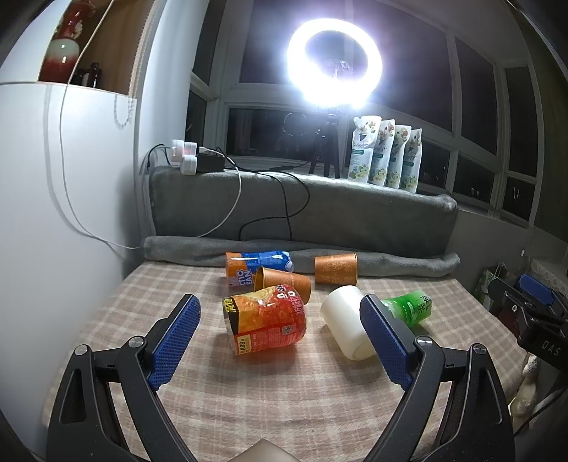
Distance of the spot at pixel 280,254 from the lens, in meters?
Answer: 0.415 m
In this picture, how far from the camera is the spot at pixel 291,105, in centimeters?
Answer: 105.3 cm
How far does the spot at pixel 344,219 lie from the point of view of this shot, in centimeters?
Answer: 49.2 cm
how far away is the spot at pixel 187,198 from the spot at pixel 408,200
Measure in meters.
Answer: 0.533 m
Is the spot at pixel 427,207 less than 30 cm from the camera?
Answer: Nope
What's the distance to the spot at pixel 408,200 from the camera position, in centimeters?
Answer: 47.7 cm
